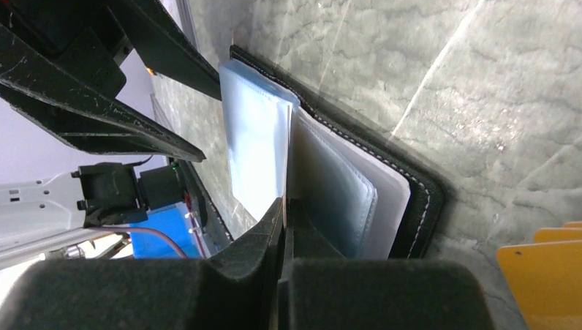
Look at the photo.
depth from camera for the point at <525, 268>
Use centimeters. ~7 centimeters.
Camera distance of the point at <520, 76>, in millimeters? ~63 millimeters.
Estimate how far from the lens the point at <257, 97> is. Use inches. ~6 inches.
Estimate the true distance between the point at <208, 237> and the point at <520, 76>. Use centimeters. ~47 centimeters.
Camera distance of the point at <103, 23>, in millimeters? ~194 millimeters.
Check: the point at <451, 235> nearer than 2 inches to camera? No.
